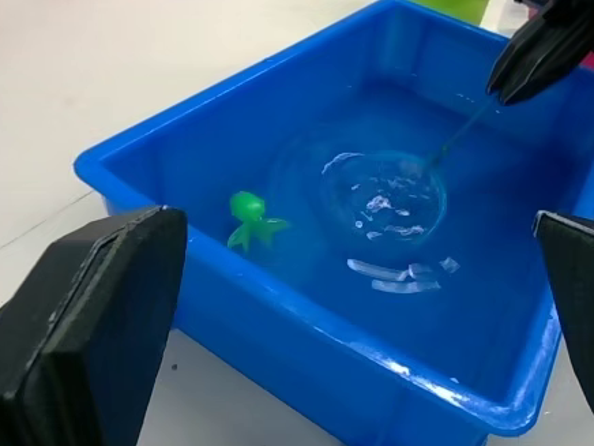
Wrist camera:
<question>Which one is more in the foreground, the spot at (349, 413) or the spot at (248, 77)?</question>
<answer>the spot at (349, 413)</answer>
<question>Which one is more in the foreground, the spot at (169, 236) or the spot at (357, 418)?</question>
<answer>the spot at (169, 236)</answer>
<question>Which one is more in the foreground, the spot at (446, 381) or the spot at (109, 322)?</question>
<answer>the spot at (109, 322)</answer>
